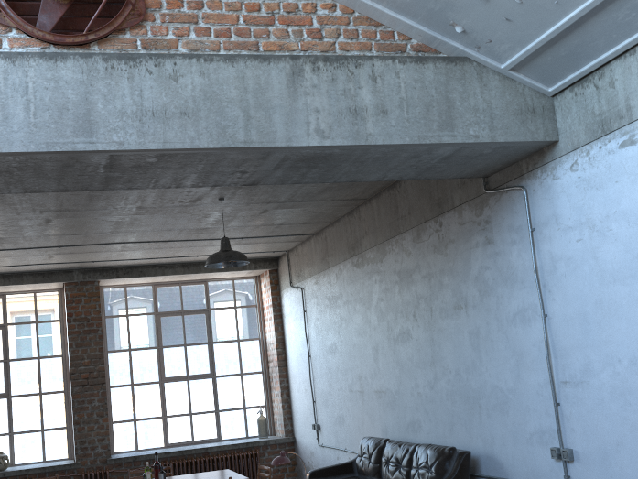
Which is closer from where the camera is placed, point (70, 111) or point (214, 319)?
point (70, 111)

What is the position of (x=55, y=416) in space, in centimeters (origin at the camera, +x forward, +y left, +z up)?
(1331, 441, -296)

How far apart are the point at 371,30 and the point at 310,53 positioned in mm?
525

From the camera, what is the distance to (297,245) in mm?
12901

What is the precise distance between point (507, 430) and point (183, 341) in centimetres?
809

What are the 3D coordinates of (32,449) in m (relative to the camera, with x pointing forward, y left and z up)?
(13.11, 4.73, -3.46)

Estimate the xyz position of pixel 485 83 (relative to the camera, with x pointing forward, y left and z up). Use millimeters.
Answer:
(6188, -1244, 1164)

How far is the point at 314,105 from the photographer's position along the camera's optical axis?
5.73 m

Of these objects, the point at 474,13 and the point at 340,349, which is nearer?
the point at 474,13

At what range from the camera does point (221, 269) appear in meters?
13.8

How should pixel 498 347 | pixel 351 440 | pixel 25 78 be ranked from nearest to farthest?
pixel 25 78
pixel 498 347
pixel 351 440

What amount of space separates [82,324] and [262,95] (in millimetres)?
8451

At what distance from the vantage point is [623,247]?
566cm

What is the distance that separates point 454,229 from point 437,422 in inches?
81.6

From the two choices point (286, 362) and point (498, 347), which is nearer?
point (498, 347)

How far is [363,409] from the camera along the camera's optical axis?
34.4 feet

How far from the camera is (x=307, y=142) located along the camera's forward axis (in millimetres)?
5659

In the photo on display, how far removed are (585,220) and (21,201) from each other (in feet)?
17.9

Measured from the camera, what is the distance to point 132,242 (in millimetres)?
11156

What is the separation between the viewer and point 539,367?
21.9 feet

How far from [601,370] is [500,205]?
5.86 ft

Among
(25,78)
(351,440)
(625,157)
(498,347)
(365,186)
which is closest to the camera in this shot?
(25,78)

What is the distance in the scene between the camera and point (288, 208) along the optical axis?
10.0m
